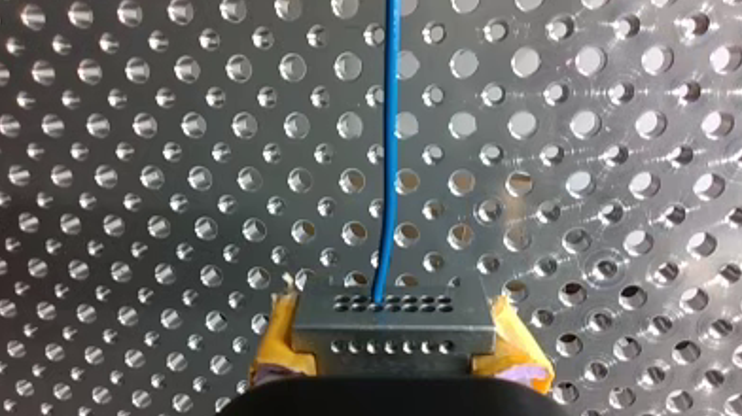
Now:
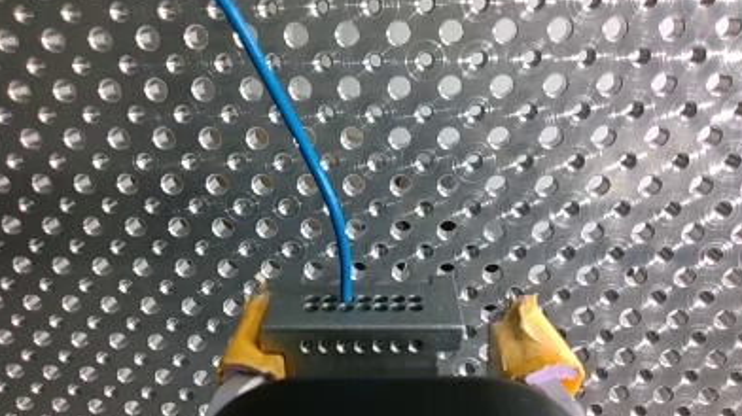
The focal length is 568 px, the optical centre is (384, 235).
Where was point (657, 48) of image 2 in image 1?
out of view
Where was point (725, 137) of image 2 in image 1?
out of view
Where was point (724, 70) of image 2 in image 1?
out of view
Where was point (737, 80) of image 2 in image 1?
out of view
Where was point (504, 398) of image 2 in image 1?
on the gripper
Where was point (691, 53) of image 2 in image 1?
out of view
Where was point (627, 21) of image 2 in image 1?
out of view
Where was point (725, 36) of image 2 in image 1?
out of view
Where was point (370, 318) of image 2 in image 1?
moved
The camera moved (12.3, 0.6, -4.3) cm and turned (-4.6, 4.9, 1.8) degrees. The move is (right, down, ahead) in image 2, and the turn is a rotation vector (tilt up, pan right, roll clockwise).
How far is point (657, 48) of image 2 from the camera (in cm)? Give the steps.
Same point in image 1: out of view, so can't triangulate
Depth by eye ~ 21.2 cm
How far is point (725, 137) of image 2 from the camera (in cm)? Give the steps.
Same point in image 1: out of view, so can't triangulate
Depth by eye ~ 22.1 cm
